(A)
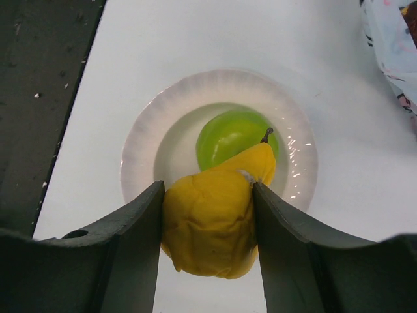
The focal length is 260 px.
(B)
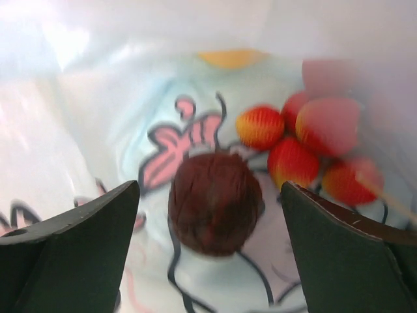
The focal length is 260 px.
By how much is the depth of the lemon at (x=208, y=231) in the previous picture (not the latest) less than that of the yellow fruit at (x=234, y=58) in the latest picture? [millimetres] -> 126 mm
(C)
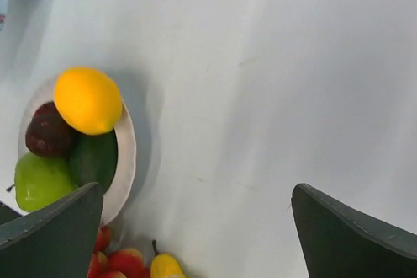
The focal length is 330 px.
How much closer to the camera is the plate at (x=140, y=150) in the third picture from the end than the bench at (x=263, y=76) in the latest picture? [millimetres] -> 97 mm
